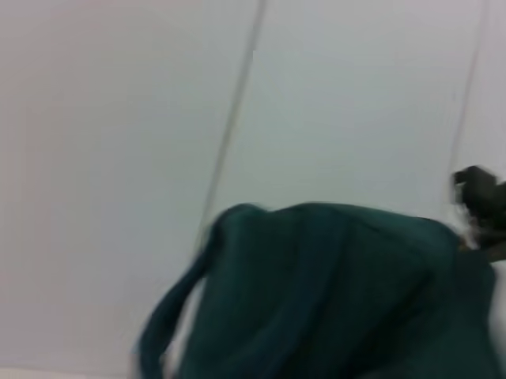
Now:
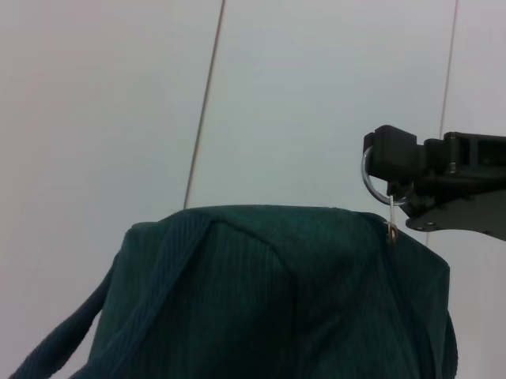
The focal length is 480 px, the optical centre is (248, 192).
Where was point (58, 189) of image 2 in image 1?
[99, 153]
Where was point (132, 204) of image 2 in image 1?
[163, 175]
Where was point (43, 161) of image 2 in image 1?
[88, 126]
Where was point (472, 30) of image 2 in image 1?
[495, 48]
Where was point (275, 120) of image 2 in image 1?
[301, 113]
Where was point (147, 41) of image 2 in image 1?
[193, 25]
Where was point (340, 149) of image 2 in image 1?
[358, 147]
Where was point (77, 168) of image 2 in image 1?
[118, 136]
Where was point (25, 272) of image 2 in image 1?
[62, 225]
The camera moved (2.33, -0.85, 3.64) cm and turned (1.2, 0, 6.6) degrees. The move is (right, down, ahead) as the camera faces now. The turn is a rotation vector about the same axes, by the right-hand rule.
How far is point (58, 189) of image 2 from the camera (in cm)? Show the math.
In image 1: (99, 153)
Lens distortion: small
Corrected for the turn = (99, 153) rotated by (-1.2, 0, -6.6) degrees = (96, 180)
Parallax in x = 96 − 58 = 38 px
Pixels from centre = 96 − 248 = -152 px
Depth = (focal length × move right − pixels from centre × move ahead) / parallax = (480 × 2.33 − (-152) × 3.64) / 38 = (1118.4 − (-553.28)) / 38 = 1671.68 / 38 = 44.0 cm
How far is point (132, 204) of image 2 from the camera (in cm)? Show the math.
In image 1: (163, 175)
Lens distortion: small
Corrected for the turn = (163, 175) rotated by (-1.2, 0, -6.6) degrees = (162, 195)
Parallax in x = 162 − 132 = 30 px
Pixels from centre = 162 − 248 = -86 px
Depth = (focal length × move right − pixels from centre × move ahead) / parallax = (480 × 2.33 − (-86) × 3.64) / 30 = (1118.4 − (-313.04)) / 30 = 1431.44 / 30 = 47.7 cm
